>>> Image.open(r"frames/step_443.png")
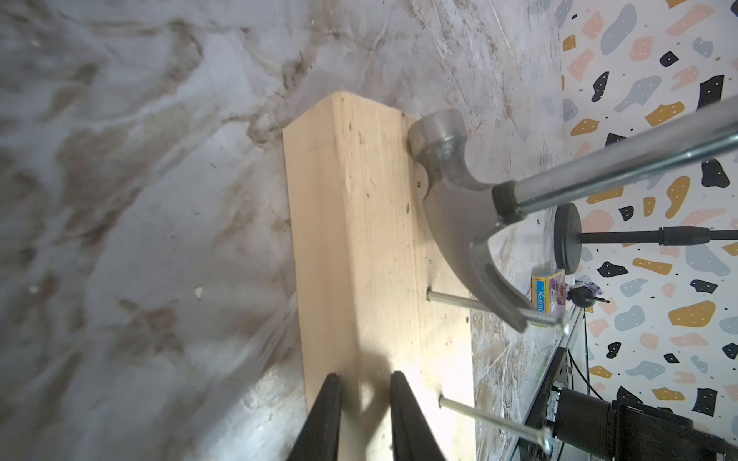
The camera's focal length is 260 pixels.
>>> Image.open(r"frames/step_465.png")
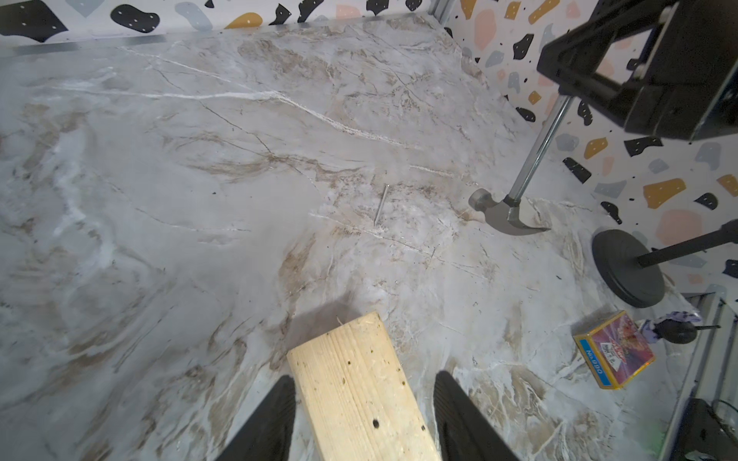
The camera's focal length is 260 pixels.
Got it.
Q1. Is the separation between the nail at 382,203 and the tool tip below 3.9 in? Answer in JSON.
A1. {"value": false}

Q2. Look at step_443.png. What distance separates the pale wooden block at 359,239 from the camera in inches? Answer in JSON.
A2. {"value_in": 3.5}

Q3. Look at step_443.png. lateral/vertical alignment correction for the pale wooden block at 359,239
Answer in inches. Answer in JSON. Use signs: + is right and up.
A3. {"right_in": -0.1, "up_in": 1.9}

